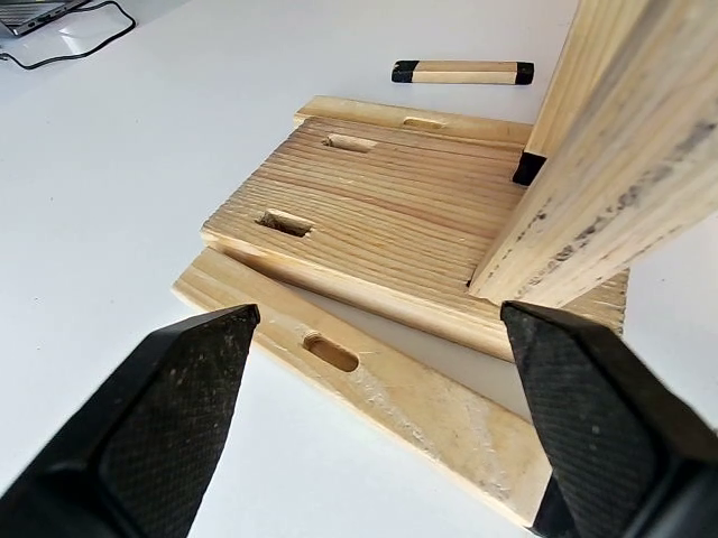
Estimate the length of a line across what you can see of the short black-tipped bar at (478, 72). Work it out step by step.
Real size ≈ 12.3 cm
Edges: (392, 71), (533, 73)
Size in pixels = √((533 − 392)² + (73 − 71)²) = 141 px
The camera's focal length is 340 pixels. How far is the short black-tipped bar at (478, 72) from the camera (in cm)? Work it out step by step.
Depth = focal length × real size ÷ size in pixels = 340 × 12.3 ÷ 141 = 29.7 cm
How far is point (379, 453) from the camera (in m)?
0.16
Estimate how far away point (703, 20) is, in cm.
5.1
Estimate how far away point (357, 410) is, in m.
0.14
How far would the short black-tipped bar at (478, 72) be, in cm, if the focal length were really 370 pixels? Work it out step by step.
Depth = focal length × real size ÷ size in pixels = 370 × 12.3 ÷ 141 = 32.3 cm
